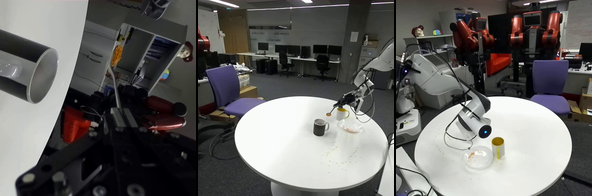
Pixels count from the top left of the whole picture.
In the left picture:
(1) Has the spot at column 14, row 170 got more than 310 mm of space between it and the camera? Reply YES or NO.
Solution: YES
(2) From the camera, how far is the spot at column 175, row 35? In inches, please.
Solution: 89.4 in
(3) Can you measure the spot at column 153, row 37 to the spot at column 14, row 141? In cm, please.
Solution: 218.6 cm
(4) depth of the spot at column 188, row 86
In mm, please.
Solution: 3137 mm
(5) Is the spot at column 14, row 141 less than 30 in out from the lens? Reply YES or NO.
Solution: YES
